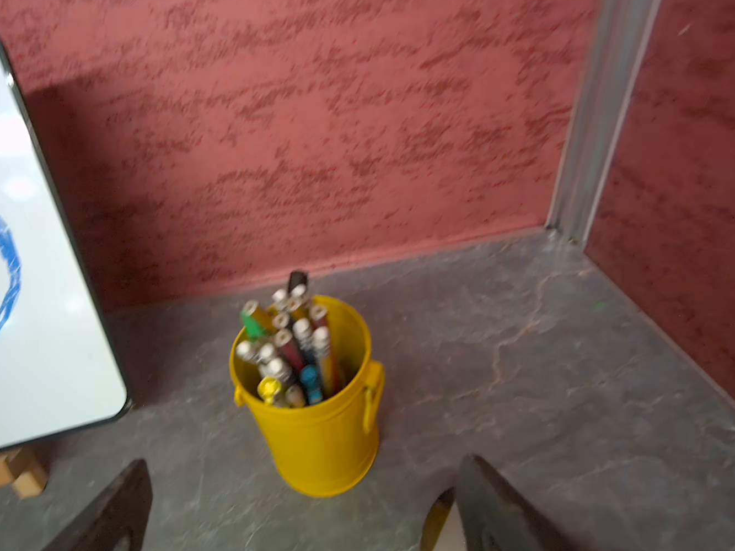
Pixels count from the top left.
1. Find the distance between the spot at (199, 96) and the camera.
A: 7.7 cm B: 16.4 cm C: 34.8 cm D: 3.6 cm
C: 34.8 cm
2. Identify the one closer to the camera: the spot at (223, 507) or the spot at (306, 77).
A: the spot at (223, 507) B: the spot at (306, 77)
A: the spot at (223, 507)
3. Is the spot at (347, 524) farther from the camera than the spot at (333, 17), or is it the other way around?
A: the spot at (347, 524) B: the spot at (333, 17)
B: the spot at (333, 17)
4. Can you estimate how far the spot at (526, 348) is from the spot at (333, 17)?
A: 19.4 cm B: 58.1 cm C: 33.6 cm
C: 33.6 cm
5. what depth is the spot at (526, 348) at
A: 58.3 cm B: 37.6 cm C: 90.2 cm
B: 37.6 cm
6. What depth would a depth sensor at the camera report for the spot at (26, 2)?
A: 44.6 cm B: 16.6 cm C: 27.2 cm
C: 27.2 cm
